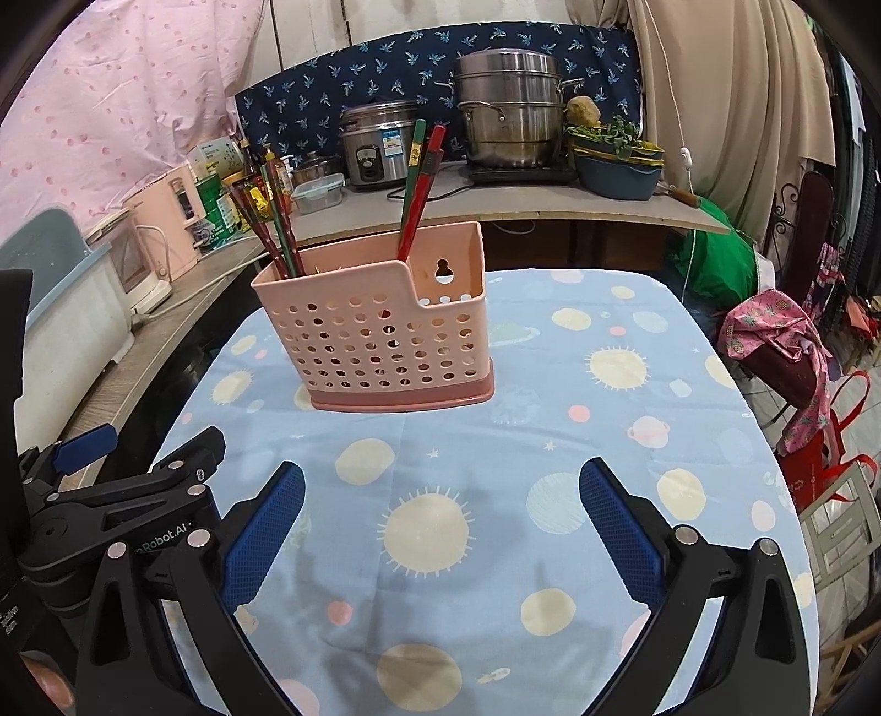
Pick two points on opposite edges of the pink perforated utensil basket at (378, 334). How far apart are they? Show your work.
Physical size ≈ 16.0 cm
Opposite edges: (363, 236), (386, 411)
Size in pixels = sqrt((386 - 363)^2 + (411 - 236)^2) = 177 px
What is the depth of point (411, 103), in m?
0.731
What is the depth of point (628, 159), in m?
0.551
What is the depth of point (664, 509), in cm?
20.1
